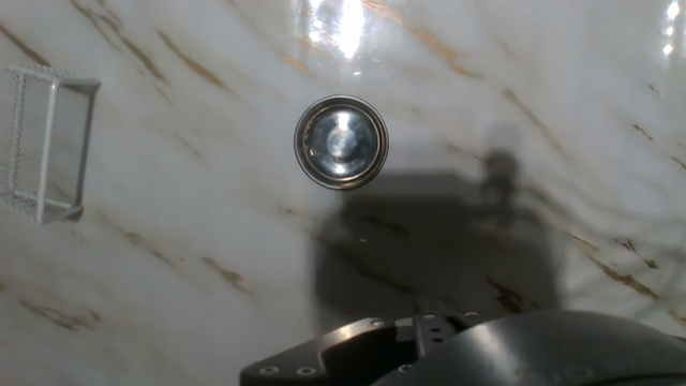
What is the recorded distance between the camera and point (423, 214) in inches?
16.79

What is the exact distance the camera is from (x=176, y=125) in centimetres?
41.1

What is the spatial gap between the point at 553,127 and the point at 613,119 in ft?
0.16

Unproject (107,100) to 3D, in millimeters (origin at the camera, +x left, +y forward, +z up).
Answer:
(202, 407, 79)

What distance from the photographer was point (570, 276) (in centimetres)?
43.8

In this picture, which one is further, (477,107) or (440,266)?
(440,266)

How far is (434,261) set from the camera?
1.427ft

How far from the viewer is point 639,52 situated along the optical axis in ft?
1.30

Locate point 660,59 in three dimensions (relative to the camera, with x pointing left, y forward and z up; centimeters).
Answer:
(-25.5, 39.9, 11.1)

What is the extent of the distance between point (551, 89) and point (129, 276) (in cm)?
40.1

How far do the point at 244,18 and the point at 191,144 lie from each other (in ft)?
0.37

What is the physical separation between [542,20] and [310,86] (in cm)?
19.5

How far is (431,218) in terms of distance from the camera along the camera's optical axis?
42.7cm

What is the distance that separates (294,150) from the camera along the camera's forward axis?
1.339 ft

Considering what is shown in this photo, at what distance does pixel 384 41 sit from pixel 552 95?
0.483ft

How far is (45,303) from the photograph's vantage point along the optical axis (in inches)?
17.47

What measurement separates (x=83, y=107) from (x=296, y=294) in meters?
0.24

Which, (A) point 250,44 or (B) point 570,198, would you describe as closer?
(A) point 250,44

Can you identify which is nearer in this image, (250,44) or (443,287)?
(250,44)

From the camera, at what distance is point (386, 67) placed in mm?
401

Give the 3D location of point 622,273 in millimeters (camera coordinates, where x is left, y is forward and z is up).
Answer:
(-245, 439, -71)
